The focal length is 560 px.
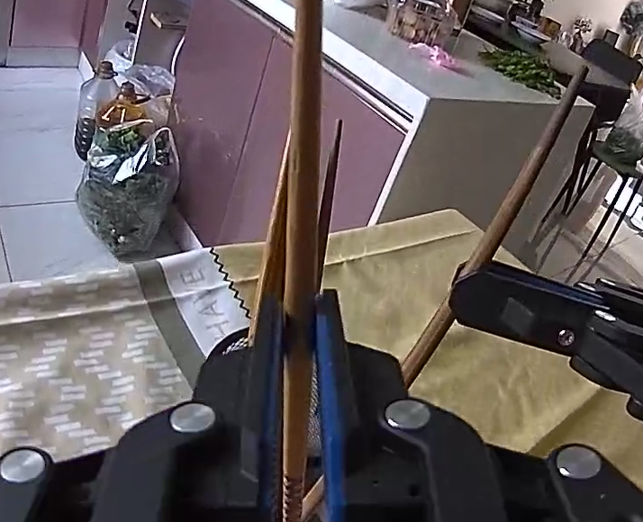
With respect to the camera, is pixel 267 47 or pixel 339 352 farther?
pixel 267 47

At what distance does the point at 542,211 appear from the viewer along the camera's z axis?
1.330 metres

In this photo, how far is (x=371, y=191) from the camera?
89.7 cm

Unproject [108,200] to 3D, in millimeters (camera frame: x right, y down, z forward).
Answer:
(-559, -148, 1381)

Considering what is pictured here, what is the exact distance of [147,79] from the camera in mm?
1631

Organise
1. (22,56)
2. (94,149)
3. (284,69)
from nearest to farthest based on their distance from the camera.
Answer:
(284,69) < (94,149) < (22,56)

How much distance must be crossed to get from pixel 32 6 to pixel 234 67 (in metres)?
1.428

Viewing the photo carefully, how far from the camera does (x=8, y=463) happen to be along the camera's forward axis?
68 mm

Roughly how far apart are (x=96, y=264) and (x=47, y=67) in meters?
1.313

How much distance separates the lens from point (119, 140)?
1411 mm

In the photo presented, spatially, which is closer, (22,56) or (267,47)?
(267,47)

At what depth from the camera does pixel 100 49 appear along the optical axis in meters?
2.001

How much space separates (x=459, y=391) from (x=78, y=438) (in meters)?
0.295

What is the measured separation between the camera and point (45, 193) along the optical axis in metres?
1.563

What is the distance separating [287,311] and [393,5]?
103.0 cm

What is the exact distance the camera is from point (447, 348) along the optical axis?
482mm

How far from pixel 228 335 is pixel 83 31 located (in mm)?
2298

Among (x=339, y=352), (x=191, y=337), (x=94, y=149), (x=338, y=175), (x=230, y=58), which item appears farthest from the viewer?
(x=94, y=149)

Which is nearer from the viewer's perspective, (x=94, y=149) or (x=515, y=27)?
(x=94, y=149)

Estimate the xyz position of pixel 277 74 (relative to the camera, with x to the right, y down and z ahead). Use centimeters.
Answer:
(-8.6, -37.0, 105.9)

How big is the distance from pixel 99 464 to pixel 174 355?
0.320 metres

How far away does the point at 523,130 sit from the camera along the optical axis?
988mm

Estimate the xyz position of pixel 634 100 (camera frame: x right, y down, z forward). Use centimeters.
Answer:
(148.1, -69.0, 222.7)
